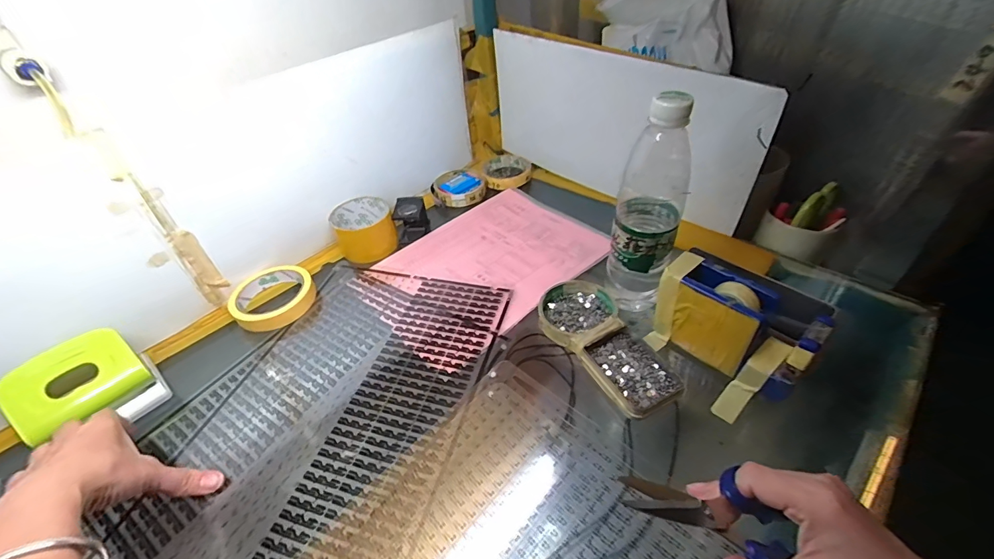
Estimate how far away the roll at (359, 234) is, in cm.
57.3
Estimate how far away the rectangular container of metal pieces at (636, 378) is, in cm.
40.0
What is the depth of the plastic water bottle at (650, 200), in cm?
40.5
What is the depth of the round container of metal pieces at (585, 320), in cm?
45.1
